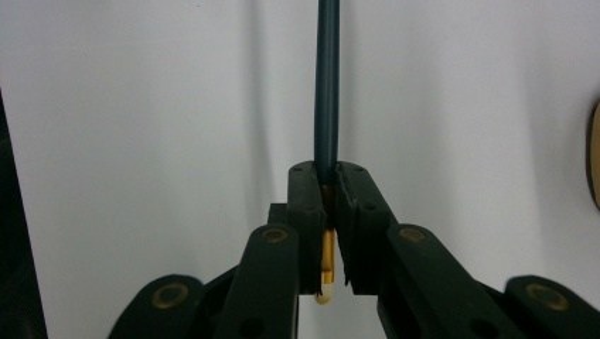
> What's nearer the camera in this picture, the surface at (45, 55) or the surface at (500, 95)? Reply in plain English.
Of the two, the surface at (45, 55) and the surface at (500, 95), the one nearest the camera is the surface at (45, 55).
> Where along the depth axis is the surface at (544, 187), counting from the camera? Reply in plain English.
The surface at (544, 187) is at a depth of 0.169 m.
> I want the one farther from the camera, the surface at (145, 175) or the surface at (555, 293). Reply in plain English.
Between the surface at (555, 293) and the surface at (145, 175), the one that lies farther from the camera is the surface at (145, 175).
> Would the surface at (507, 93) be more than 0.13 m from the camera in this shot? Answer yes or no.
yes
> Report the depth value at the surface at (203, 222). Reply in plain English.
Along the camera's viewing axis, the surface at (203, 222) is 0.150 m out.
